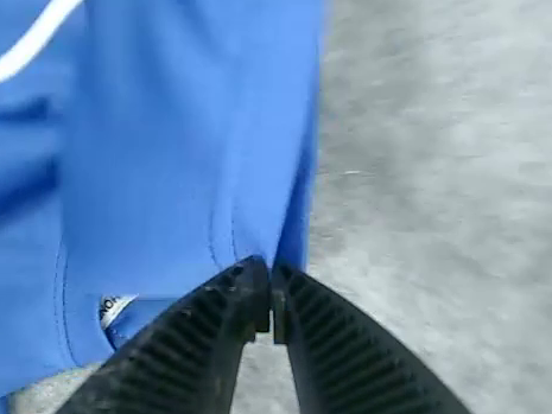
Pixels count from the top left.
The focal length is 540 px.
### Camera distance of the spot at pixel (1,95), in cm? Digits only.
18.9

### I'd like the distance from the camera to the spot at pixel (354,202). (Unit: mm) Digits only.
217

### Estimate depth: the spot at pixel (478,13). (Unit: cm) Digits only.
19.0

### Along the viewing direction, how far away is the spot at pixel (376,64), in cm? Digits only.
19.7

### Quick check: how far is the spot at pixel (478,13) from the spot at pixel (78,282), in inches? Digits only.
7.0

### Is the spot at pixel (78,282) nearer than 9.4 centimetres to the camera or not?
no

